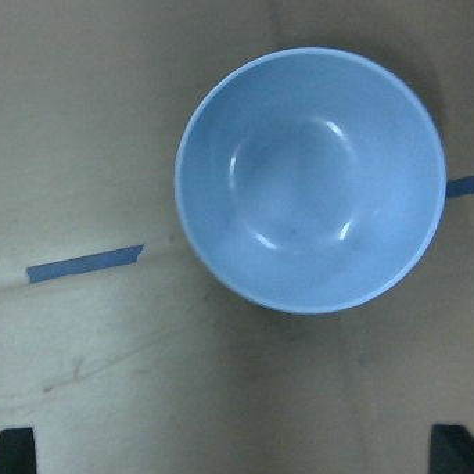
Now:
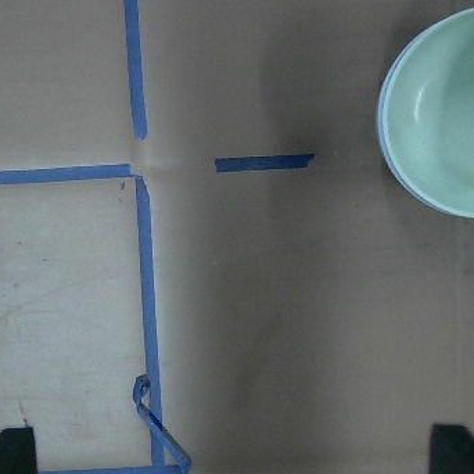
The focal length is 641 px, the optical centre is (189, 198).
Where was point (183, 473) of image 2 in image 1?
out of view
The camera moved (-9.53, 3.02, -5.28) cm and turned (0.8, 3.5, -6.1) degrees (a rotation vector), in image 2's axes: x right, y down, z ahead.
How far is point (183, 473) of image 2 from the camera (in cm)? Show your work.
Match in image 1: out of view, so can't triangulate
Estimated depth ≈ 50.5 cm
